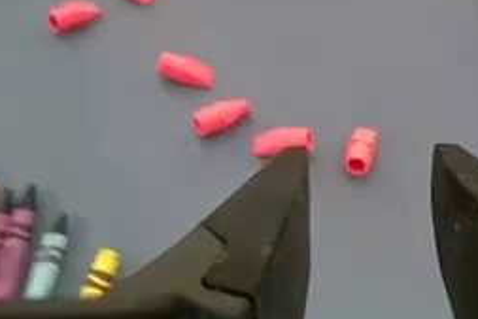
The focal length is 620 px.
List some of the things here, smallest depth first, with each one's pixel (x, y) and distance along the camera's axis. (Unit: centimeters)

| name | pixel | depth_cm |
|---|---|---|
| teal crayon | [46, 267] | 21.9 |
| red object | [361, 148] | 25.5 |
| red object | [221, 116] | 26.4 |
| red object | [180, 68] | 28.1 |
| red object | [70, 16] | 29.9 |

